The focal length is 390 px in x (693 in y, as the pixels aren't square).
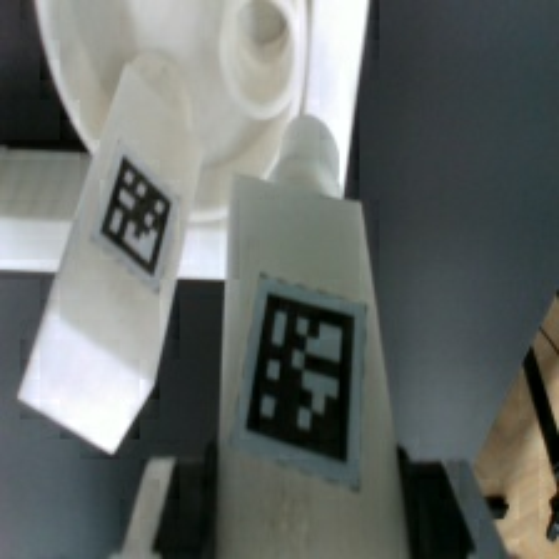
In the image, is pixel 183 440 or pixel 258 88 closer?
pixel 258 88

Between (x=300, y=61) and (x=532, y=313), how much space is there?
0.206 meters

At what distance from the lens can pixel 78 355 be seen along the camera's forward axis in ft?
0.423

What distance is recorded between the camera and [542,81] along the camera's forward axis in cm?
19.3

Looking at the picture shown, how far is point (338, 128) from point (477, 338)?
0.167m

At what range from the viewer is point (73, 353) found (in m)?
0.129

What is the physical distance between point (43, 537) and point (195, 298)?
283 millimetres

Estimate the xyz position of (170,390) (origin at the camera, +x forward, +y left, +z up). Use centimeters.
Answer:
(29.8, 8.5, -4.9)

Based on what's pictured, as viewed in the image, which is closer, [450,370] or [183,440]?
[450,370]

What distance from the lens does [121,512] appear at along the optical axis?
38.4 centimetres

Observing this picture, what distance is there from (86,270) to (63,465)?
0.267 meters

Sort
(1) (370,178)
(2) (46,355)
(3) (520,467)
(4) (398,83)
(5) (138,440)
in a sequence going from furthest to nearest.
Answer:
(3) (520,467) → (5) (138,440) → (1) (370,178) → (4) (398,83) → (2) (46,355)

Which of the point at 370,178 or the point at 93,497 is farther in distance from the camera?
the point at 93,497

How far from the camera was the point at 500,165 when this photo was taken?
8.45 inches

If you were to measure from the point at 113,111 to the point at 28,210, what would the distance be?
0.073 meters

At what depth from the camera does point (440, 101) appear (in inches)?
7.78

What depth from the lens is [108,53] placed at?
0.174 metres

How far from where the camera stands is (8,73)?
19.0cm

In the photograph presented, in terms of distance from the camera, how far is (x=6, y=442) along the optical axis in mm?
328

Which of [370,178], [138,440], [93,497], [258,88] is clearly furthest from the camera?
[93,497]

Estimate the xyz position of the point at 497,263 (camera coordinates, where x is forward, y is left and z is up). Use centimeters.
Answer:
(24.6, -13.3, 0.4)

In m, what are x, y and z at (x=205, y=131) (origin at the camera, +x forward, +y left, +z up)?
(0.189, 0.037, 0.039)
